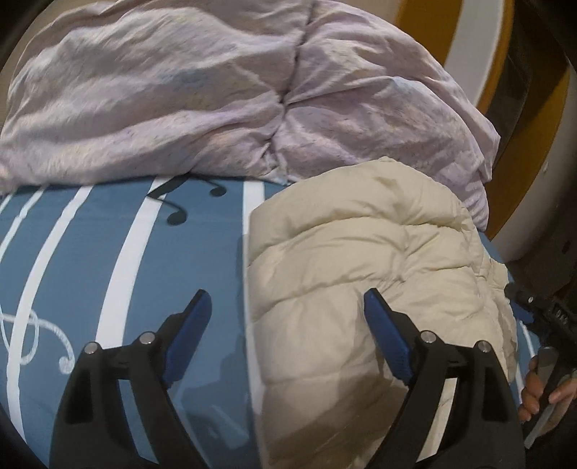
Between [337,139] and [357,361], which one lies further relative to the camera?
[337,139]

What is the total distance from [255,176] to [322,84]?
167 millimetres

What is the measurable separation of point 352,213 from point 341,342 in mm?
87

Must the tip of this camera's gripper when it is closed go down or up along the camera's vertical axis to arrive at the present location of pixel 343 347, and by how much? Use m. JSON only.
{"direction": "down", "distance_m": 0.022}

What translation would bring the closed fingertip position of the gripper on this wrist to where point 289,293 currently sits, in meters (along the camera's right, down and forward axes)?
(0.002, 0.000, -0.001)

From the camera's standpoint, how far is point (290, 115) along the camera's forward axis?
29.9 centimetres

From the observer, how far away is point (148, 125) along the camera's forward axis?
0.23m

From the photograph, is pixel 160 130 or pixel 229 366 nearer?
pixel 229 366

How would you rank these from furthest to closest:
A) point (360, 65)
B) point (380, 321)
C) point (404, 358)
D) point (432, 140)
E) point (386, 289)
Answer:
point (432, 140)
point (360, 65)
point (386, 289)
point (380, 321)
point (404, 358)

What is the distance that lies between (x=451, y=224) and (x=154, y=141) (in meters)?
0.35

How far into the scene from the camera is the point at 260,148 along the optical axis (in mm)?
301

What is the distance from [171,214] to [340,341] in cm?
22.1

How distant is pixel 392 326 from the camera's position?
8.0 centimetres

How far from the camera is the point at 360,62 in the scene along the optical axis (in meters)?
0.23

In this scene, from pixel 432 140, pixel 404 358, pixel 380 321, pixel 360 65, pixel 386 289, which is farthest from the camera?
pixel 432 140

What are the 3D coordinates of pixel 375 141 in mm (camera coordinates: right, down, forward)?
(129, -137, 286)

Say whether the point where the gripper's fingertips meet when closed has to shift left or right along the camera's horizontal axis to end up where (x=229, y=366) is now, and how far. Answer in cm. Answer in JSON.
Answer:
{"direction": "left", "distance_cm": 4.2}

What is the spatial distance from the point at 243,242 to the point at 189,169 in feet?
0.46

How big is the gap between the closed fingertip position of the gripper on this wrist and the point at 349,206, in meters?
0.07

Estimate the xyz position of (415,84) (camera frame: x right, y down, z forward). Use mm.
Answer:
(200, -235, 242)

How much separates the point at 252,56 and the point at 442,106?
30.2 centimetres

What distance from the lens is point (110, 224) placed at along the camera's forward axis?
19.5cm

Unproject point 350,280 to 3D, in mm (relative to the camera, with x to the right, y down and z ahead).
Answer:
(37, 26, 124)

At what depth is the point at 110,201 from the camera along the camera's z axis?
0.22 meters

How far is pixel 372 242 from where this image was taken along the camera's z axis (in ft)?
0.45

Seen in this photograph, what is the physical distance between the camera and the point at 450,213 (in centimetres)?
16.5
